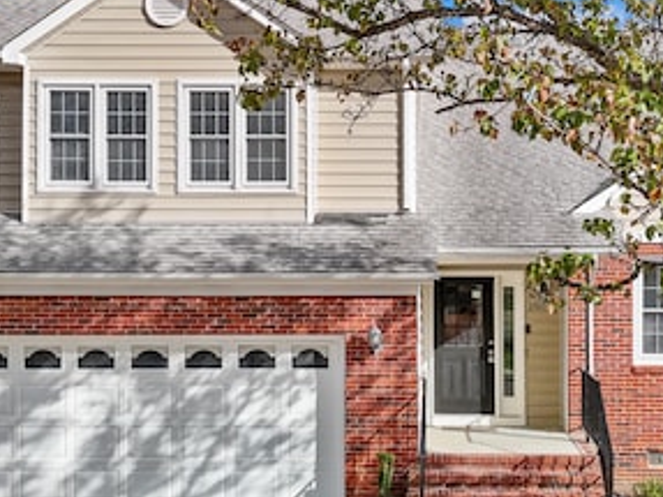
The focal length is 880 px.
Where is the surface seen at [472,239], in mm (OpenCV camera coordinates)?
(2001, -127, 12394)

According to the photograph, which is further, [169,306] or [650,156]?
[169,306]

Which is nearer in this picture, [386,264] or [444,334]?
[386,264]

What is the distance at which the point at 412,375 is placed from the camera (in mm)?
11175

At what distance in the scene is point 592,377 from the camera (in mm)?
11830

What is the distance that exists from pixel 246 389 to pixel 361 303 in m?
1.89

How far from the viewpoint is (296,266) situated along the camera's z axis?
11.2 m

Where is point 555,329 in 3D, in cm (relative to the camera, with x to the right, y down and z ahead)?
(337, 121, 1302)

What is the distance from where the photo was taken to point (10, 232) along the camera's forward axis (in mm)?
12383

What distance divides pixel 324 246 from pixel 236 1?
364 cm

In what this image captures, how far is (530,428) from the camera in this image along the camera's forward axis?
1265cm

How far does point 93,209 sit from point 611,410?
7.76 m

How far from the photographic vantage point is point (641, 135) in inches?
192

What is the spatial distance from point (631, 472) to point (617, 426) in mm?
671

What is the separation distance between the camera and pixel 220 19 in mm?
12477

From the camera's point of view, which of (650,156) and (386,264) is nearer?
(650,156)

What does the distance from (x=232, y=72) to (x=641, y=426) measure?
24.8ft

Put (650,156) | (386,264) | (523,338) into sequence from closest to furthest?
1. (650,156)
2. (386,264)
3. (523,338)

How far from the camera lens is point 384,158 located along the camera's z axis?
12529 mm

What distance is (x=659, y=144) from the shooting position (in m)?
4.68

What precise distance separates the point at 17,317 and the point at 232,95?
4.12 meters

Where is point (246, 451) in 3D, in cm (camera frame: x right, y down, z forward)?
(-110, 264, 1149)

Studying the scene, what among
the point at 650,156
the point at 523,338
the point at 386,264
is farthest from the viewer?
the point at 523,338
